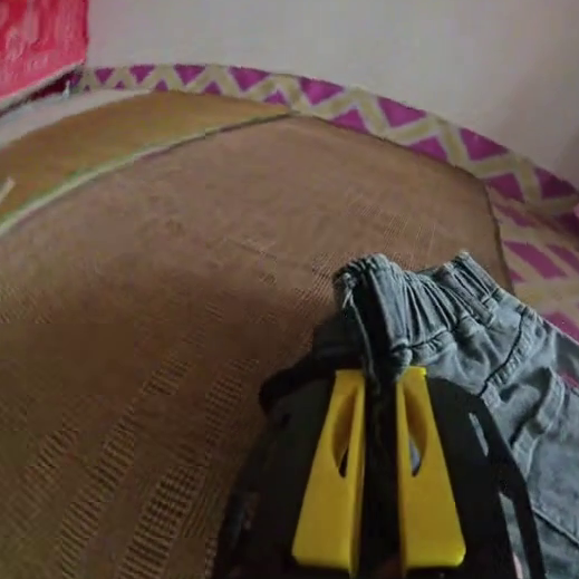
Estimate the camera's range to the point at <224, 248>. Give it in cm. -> about 50.3 cm
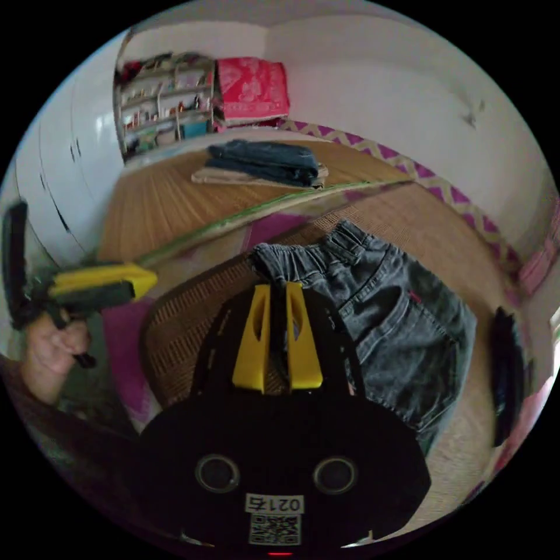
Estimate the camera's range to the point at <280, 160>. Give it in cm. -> about 44.2 cm
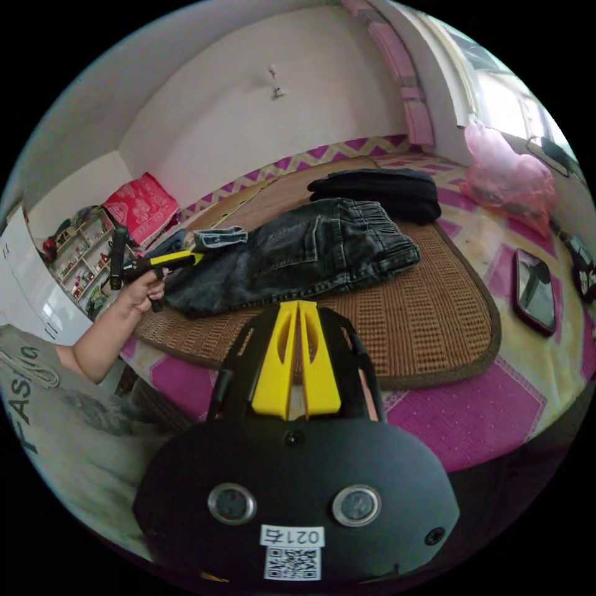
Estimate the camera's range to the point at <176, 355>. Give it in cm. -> about 32.8 cm
